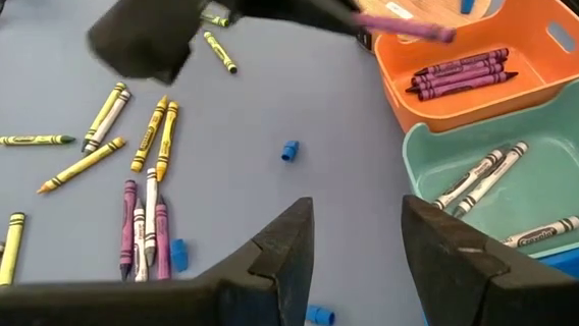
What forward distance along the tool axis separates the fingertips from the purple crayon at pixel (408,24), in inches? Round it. Approx. 4 inches.
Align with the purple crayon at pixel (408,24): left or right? I'm going with right.
